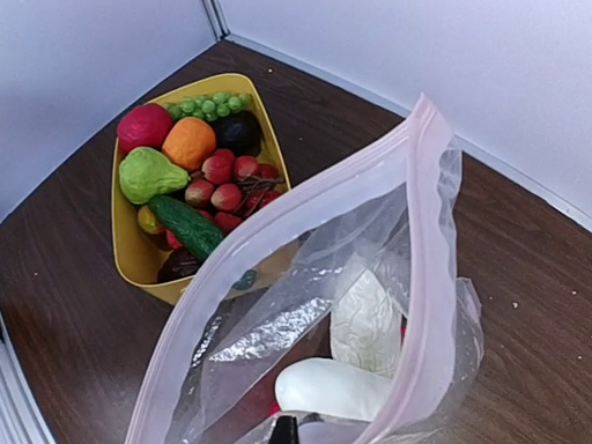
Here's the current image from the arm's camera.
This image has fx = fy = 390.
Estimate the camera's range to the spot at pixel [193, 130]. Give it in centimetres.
Estimated at 49.1 cm.
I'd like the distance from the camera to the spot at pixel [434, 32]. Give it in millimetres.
Looks like 462 mm.
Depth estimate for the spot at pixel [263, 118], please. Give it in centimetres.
The spot at pixel [263, 118] sits about 50.6 cm away.
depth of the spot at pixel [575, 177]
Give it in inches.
Around 17.1 in.
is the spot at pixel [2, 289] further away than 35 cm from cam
yes
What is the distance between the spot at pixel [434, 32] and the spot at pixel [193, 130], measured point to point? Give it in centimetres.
Estimated: 34.6 cm.
